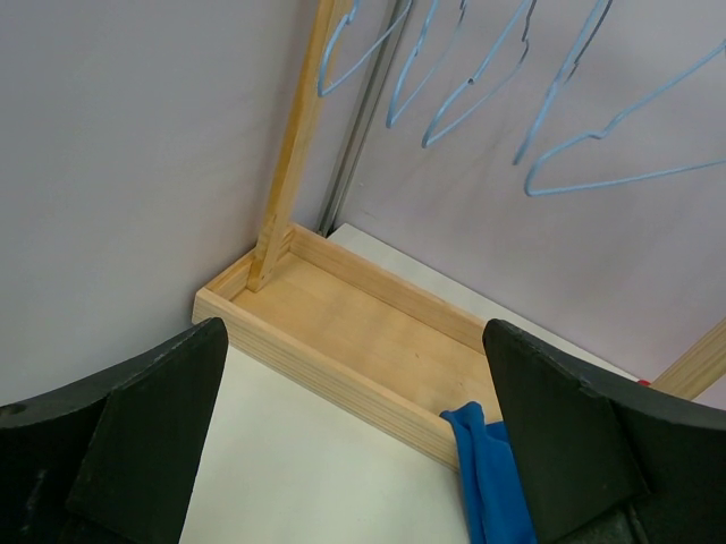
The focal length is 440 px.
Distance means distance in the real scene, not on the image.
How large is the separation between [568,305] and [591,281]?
60 millimetres

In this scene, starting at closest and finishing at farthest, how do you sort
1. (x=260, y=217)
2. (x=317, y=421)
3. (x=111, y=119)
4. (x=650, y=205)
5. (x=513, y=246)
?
(x=111, y=119) → (x=317, y=421) → (x=260, y=217) → (x=650, y=205) → (x=513, y=246)

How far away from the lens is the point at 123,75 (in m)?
0.299

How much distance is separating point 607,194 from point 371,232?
40.8cm

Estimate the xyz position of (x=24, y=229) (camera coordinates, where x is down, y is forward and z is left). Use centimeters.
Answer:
(-3.1, 29.0, 22.6)

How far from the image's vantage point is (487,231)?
774mm

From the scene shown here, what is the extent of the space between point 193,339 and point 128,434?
0.038m

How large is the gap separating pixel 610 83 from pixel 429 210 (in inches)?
12.96

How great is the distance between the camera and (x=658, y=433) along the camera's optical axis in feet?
0.213

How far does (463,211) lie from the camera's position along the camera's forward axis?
2.533ft

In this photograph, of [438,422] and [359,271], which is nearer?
[438,422]

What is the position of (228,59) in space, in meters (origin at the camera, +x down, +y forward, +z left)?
(-0.190, 0.385, 0.120)

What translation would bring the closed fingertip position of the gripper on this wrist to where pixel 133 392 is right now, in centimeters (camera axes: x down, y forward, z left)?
(0.4, -6.1, 4.5)

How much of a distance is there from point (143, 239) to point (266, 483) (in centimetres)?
26.2

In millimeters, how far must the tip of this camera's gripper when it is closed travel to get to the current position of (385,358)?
477

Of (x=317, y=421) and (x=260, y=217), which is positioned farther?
(x=260, y=217)

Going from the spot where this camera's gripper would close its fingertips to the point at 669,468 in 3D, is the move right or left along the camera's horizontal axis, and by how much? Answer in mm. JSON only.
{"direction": "right", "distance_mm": 45}

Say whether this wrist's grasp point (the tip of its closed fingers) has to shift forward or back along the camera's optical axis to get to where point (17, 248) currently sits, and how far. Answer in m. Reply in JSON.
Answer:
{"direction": "forward", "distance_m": 0.143}

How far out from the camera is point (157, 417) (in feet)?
0.322

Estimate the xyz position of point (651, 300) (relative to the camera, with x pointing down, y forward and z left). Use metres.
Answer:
(0.041, 0.725, -0.475)

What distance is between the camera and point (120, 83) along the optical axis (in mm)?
300

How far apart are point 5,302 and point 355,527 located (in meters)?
0.354

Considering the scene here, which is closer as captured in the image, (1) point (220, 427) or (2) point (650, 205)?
(1) point (220, 427)

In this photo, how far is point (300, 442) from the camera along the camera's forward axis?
478mm

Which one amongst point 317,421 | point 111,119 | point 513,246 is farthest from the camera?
point 513,246

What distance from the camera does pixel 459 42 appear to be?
649mm

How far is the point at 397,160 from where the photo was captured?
77.2 centimetres
